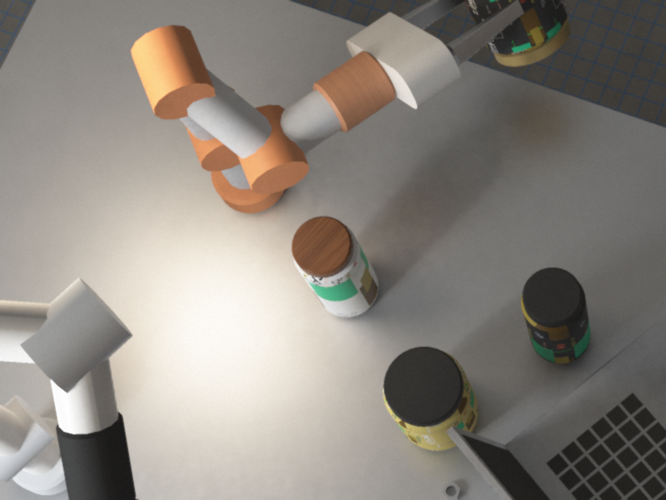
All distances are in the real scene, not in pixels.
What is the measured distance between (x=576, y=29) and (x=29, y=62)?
1078mm

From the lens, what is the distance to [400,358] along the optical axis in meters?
1.571

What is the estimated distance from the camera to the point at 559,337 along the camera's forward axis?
1.559m

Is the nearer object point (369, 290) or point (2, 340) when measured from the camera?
point (2, 340)

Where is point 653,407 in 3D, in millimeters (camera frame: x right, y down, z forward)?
(317, 155, 1621)

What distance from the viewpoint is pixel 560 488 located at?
161.4cm

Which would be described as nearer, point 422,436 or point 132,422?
point 422,436

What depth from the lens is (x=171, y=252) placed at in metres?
1.780

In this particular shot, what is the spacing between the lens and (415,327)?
1704 millimetres

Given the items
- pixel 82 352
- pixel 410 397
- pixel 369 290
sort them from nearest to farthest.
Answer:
pixel 82 352, pixel 410 397, pixel 369 290

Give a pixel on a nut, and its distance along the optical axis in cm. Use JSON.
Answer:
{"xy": [447, 487], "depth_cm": 164.0}

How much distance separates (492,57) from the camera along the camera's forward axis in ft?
8.746

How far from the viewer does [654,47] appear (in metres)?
2.619

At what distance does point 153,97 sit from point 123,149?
0.351 meters

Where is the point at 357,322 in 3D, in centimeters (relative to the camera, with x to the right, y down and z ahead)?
(2.6, 7.6, 171.7)

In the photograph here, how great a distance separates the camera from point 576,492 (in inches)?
63.35

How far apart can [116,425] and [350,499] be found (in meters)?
0.481

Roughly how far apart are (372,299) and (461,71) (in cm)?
27.5
